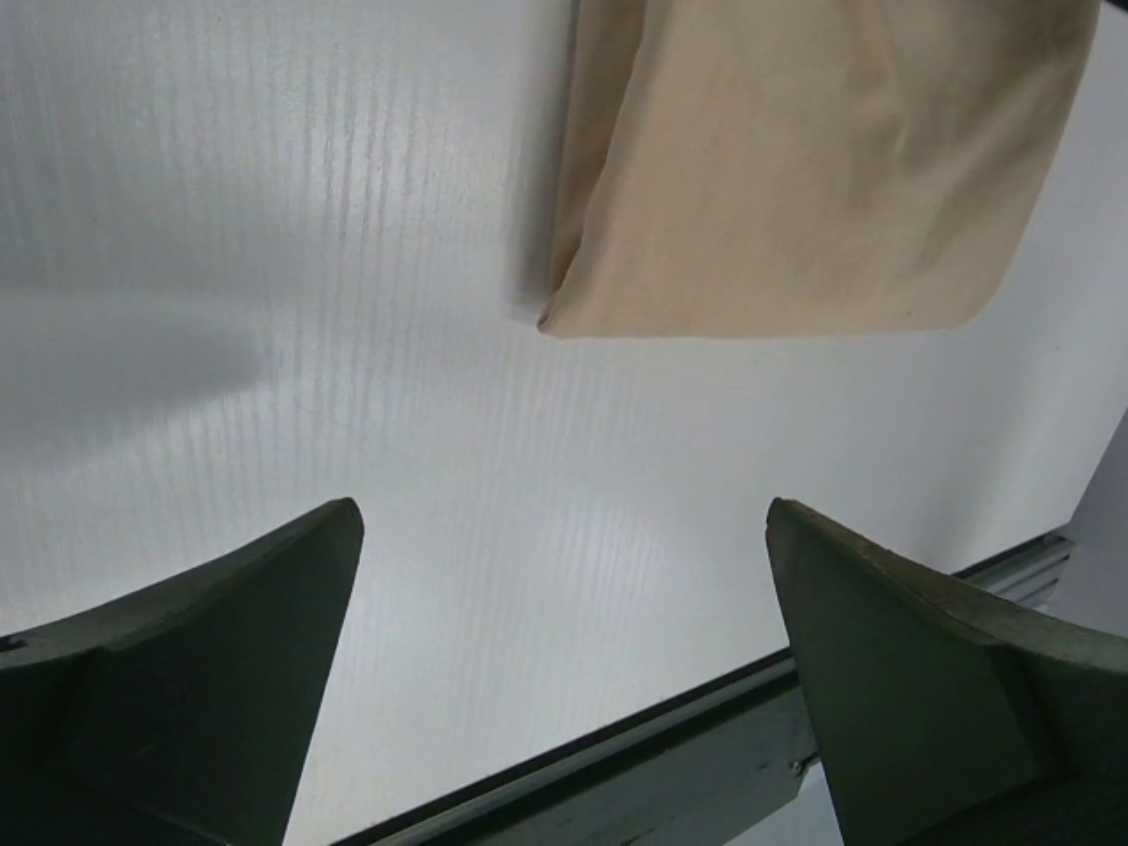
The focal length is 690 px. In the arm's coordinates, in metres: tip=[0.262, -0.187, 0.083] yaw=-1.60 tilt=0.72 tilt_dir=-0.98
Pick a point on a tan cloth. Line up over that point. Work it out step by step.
Tan cloth: at (785, 166)
Going straight down, the gripper lands at: (413, 411)
Offset right in the picture ≈ 0.110 m
Offset up in the picture ≈ 0.062 m
Picture right, in the arm's axes = (cos(yaw), sin(yaw)) = (cos(-1.60), sin(-1.60)) = (-0.029, -1.000)
Picture up, in the arm's axes = (-sin(yaw), cos(yaw)) = (1.000, -0.029)
Move = offset right · picture right + offset up · picture up = 0.110 · (-0.029, -1.000) + 0.062 · (1.000, -0.029) = (0.059, -0.112) m
New position = tip + move = (0.262, -0.187) + (0.059, -0.112) = (0.321, -0.299) m
Distance to move = √(0.059² + (-0.112)²) = 0.127 m
Lined up to begin with (within 0.02 m)? 0.127 ≥ 0.02, so no
